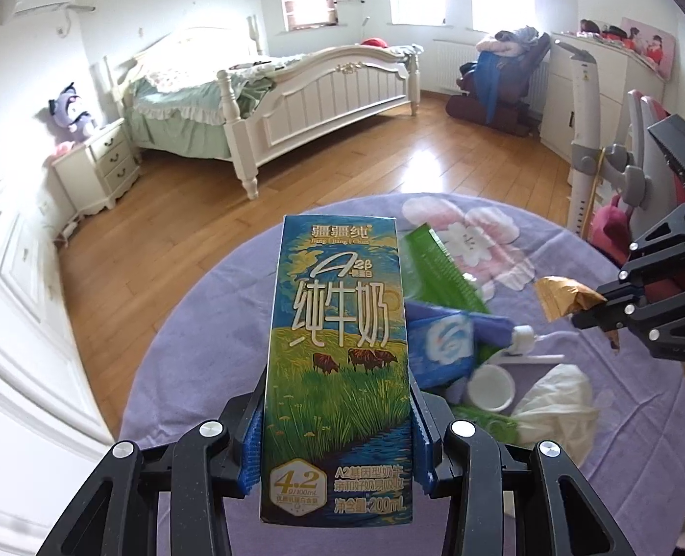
[request] Farther one, the surface at (234, 50) or the surface at (190, 368)?
[reply] the surface at (234, 50)
[request] From this vantage point, how far off is the surface at (488, 230)? Round it.
[reply] approximately 32 centimetres
[request] How far does the surface at (488, 230) sit from the surface at (501, 398)? Round it.
[reply] approximately 20 centimetres
[request] which is deeper the surface at (325, 125) or the surface at (244, 464)
[reply] the surface at (325, 125)
[request] In this picture, how far from the camera is the surface at (501, 398)? Round it.
[reply] approximately 18 centimetres
[request] How far is the surface at (190, 368) located from the surface at (234, 50)? Round it.
[reply] approximately 386 centimetres
[request] the camera and the surface at (92, 399) less than 50 centimetres apart? Write 1 for yes and 0 for no.
[reply] 0
